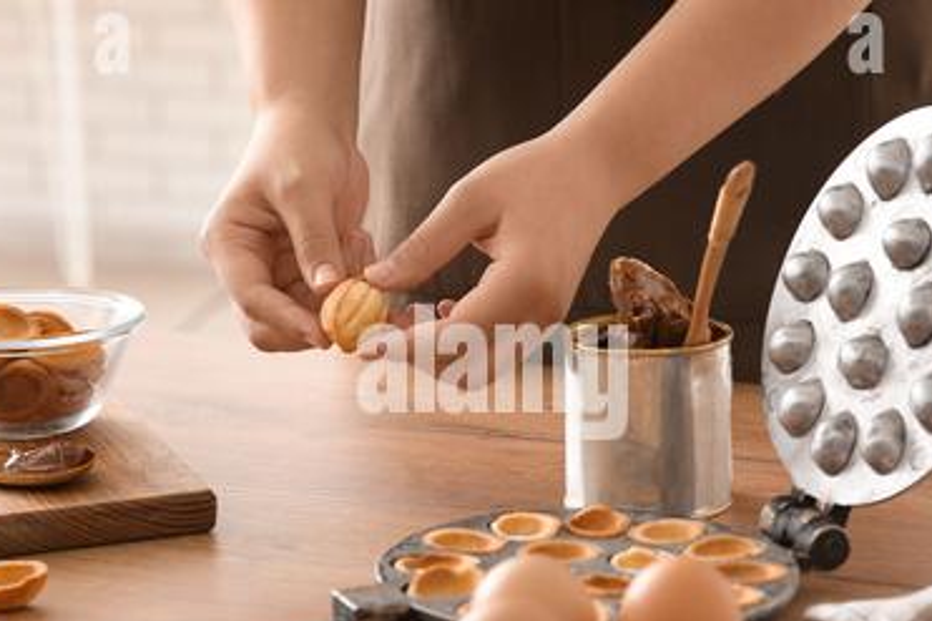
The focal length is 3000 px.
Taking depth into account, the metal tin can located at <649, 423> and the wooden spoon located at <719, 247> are 0.3 feet apart.
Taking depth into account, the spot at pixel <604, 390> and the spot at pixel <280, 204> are 0.8 feet apart.
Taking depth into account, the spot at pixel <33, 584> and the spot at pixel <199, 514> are 0.4 feet apart.
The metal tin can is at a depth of 4.3 feet.
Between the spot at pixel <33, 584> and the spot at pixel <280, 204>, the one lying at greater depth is the spot at pixel <280, 204>.
